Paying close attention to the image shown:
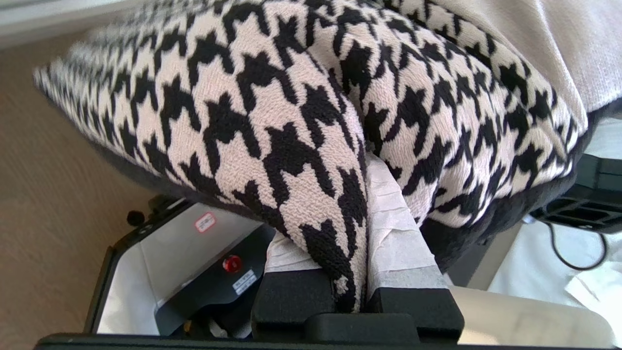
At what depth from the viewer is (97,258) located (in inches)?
21.90

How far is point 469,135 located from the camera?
11.6 centimetres

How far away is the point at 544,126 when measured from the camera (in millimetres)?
144
